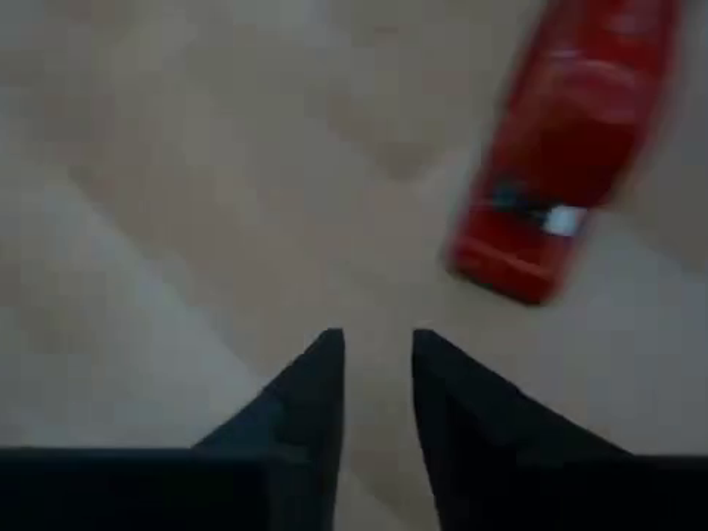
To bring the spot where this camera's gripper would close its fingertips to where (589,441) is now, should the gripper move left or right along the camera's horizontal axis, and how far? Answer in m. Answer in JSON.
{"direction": "right", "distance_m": 0.025}

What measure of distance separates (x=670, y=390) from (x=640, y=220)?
6.1 centimetres

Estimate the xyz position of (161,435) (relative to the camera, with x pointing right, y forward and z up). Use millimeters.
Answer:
(-58, 140, -51)

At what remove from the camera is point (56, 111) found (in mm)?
189

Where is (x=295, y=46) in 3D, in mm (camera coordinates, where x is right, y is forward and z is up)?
(-26, 208, 96)

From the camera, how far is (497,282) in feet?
0.53

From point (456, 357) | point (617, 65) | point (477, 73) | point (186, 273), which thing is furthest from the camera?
point (477, 73)

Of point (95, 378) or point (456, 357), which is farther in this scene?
point (95, 378)

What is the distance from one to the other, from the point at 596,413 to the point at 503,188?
0.07 meters

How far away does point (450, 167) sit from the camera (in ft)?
0.61

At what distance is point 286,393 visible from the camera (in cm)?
7.3

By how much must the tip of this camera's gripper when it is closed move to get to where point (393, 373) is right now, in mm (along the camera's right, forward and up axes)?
(8, 42, -15)

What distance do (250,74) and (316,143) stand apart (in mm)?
46

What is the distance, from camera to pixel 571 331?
0.16 m

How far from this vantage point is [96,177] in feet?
0.58

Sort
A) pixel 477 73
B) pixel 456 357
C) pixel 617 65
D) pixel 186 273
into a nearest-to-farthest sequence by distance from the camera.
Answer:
pixel 456 357, pixel 617 65, pixel 186 273, pixel 477 73

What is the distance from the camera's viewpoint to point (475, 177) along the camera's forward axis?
184 millimetres

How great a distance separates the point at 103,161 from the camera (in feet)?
0.59

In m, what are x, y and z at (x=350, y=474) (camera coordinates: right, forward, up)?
(-0.001, 0.139, -0.061)

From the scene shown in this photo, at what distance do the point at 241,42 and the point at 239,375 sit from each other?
14.6cm

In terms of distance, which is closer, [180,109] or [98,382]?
[98,382]

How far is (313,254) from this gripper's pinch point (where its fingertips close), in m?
0.07

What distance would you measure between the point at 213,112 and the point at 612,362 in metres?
0.17

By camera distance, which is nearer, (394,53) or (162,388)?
(162,388)

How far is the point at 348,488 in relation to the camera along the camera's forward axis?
0.451 ft

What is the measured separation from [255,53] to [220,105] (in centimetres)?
3.2

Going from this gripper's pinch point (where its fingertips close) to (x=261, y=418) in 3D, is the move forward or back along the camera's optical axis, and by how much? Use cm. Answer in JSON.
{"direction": "back", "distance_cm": 4.5}
